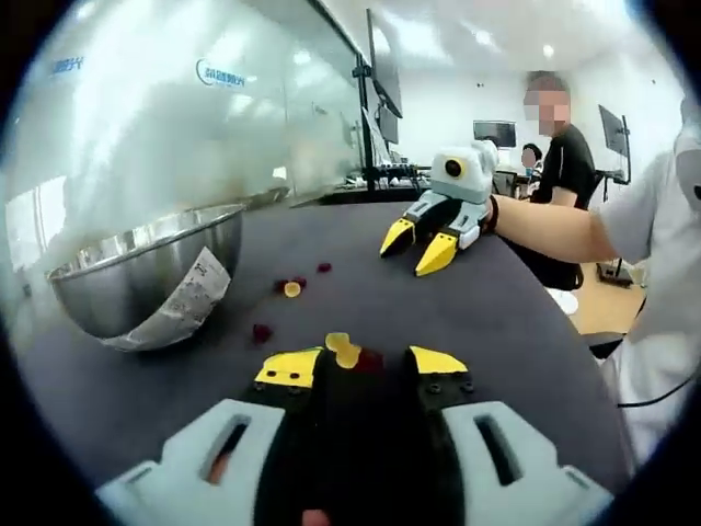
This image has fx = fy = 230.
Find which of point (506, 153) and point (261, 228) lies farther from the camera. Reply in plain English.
Of point (506, 153) and point (261, 228), the more remote from the camera is point (506, 153).
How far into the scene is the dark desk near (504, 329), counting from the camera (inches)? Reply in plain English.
The camera sees the dark desk near (504, 329) at a depth of 5.1 inches.
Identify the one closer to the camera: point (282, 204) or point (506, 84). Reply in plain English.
Of point (282, 204) and point (506, 84), the lower depth value goes to point (282, 204).
